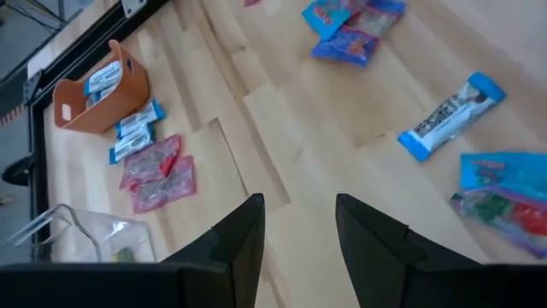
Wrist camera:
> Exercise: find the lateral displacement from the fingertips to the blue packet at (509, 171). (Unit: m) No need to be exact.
0.18m right
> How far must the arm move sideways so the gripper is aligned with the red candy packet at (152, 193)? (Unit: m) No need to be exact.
0.18m left
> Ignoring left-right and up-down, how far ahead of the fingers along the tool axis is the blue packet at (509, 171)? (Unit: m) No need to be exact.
0.11m
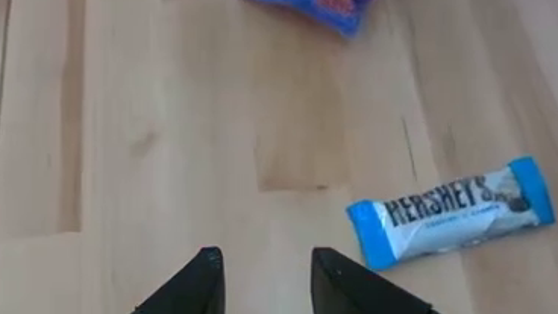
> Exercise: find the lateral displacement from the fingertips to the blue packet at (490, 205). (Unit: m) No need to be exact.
0.11m right
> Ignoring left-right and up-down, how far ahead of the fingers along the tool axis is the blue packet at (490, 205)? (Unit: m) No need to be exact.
0.11m
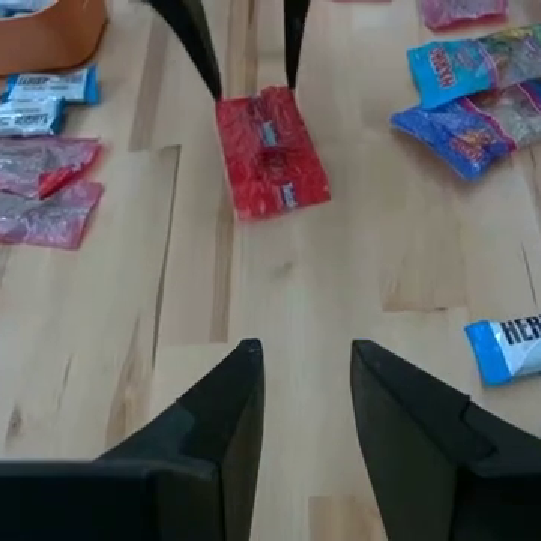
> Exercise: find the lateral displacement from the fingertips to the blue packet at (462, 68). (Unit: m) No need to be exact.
0.12m right
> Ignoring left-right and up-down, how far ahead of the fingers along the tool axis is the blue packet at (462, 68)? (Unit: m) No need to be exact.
0.25m
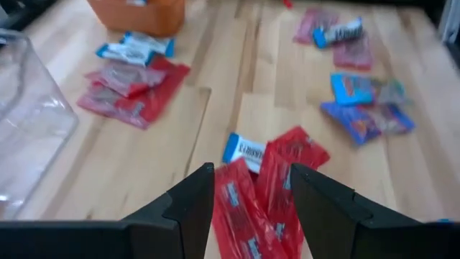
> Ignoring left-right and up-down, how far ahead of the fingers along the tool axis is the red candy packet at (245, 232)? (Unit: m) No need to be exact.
0.07m
